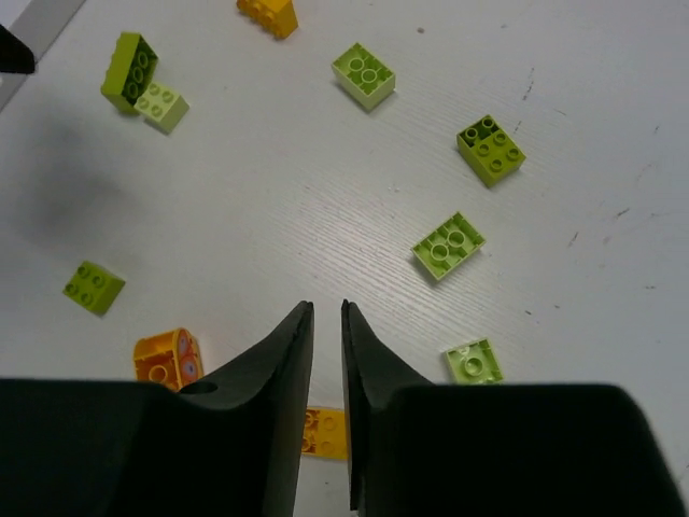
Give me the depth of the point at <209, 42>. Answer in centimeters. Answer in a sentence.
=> It's about 40.4 centimetres away.
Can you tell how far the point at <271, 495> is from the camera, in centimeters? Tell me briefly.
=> Somewhere near 7.4 centimetres.
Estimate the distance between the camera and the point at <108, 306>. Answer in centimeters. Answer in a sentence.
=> Its depth is about 34.9 centimetres.
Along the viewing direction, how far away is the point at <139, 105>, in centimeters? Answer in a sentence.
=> That's 36.8 centimetres.
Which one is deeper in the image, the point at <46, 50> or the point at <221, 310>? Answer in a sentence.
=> My answer is the point at <46, 50>.
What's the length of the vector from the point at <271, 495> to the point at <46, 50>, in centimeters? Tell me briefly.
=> Close to 51.8 centimetres.
